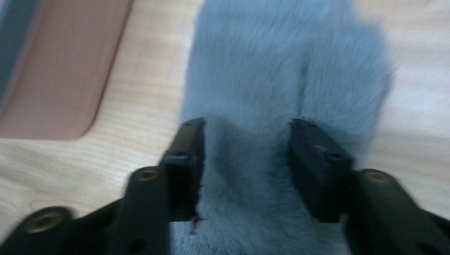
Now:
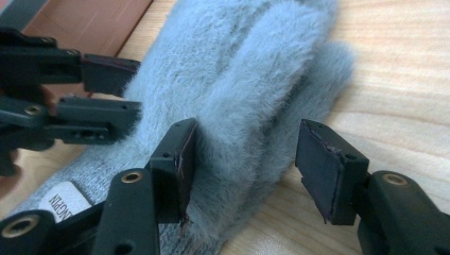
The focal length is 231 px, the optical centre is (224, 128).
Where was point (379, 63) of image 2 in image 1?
[435, 89]
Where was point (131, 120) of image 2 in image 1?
moved
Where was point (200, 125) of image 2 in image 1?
moved
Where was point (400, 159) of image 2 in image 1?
out of view
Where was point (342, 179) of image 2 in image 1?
on the gripper
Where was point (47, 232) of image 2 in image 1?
on the gripper
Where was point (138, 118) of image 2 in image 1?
moved
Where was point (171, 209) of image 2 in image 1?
on the gripper
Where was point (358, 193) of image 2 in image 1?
on the gripper
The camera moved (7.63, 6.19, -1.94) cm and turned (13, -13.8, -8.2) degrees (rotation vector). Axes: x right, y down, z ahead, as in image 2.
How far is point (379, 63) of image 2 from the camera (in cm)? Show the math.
In image 1: (435, 89)
Lens distortion: small
Without the rotation = (435, 89) rotated by (-13, 13.8, 8.2) degrees = (571, 183)
Shift in x = 571 - 379 = 192 px
Pixels from centre = 571 - 224 = 347 px
Depth = (focal length * move right - pixels from centre * move ahead) / shift = (231 * 7.63 - 347 * (-1.94)) / 192 = (1762.53 - (-673.18)) / 192 = 2435.71 / 192 = 12.7 cm
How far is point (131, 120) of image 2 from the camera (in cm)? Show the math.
In image 1: it moved, so can't triangulate
Estimated depth: about 11.4 cm
